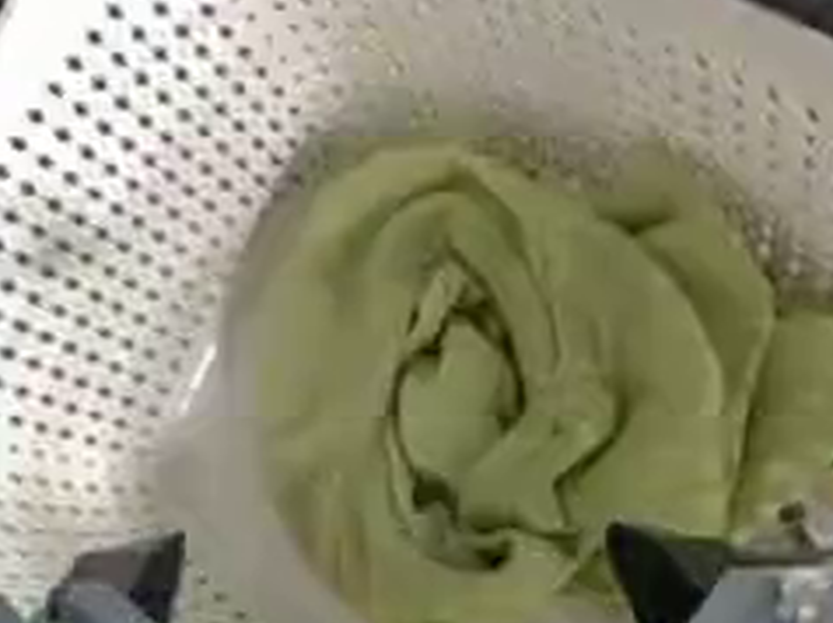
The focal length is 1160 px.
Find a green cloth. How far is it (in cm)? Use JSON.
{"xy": [530, 344], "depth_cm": 51.6}
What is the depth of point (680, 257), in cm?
48.4
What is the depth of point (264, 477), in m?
0.594
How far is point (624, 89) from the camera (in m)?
0.455
